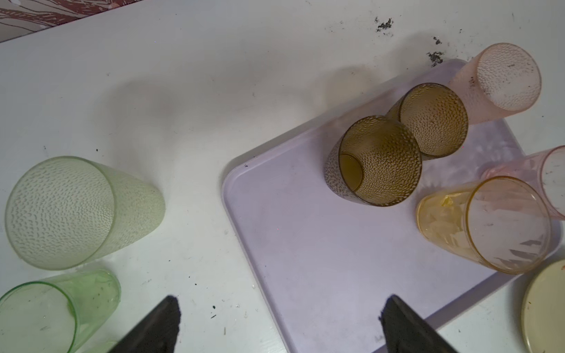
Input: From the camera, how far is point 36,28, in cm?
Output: 31.1 centimetres
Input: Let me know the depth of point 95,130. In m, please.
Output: 0.291 metres
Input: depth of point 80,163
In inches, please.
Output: 7.2 inches
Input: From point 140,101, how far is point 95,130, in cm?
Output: 6.5 centimetres
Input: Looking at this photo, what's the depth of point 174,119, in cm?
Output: 29.9 centimetres
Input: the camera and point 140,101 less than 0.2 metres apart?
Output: Nope
